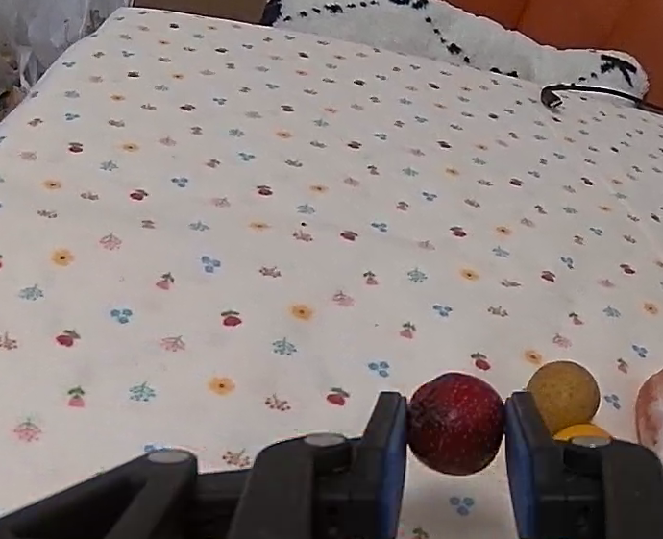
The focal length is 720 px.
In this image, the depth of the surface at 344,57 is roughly 47 cm.
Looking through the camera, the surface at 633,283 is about 32 cm away.
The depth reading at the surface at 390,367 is 24 cm.
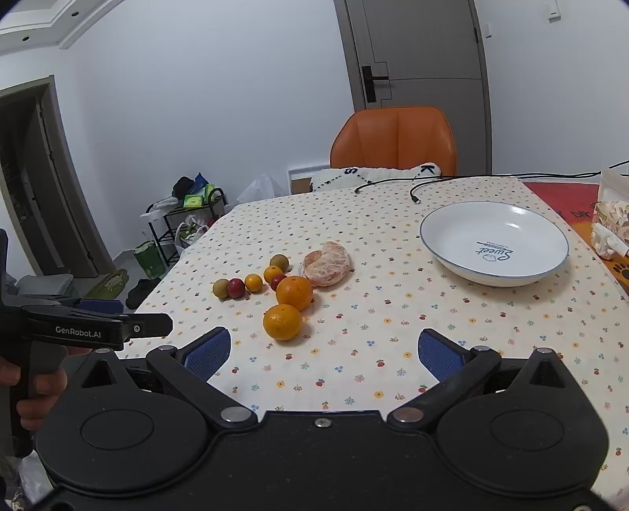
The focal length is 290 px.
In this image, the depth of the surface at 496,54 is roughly 115 cm.
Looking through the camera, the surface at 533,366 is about 7 cm away.
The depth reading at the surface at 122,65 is 152 cm.
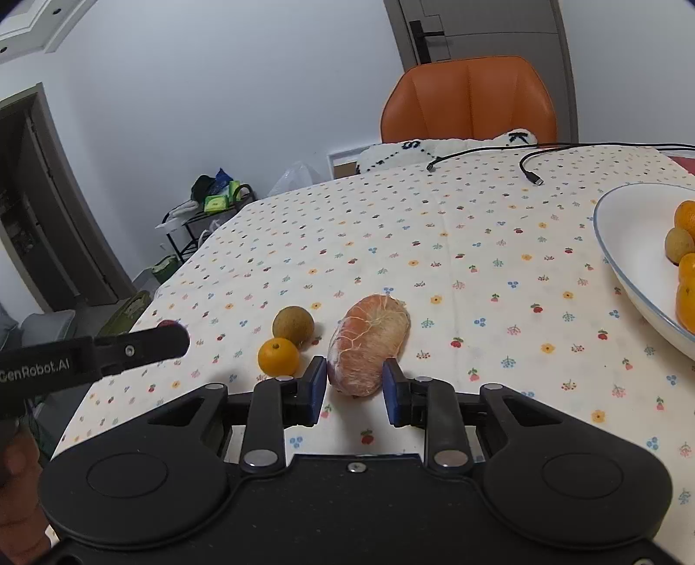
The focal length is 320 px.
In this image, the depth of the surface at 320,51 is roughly 130 cm.
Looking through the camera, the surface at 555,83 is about 118 cm away.
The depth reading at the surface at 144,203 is 196 cm.
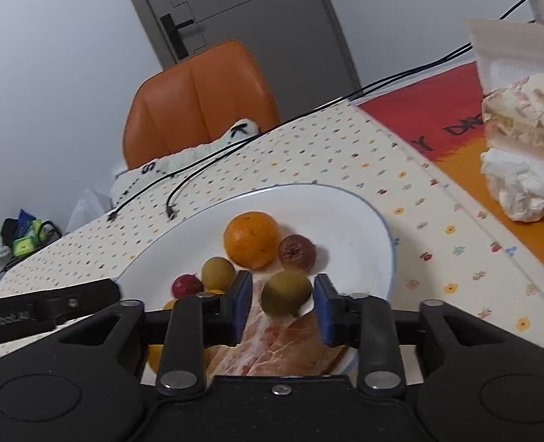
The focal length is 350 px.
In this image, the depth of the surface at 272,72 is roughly 160 cm.
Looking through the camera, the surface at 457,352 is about 6 cm away.
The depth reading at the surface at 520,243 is 17 cm.
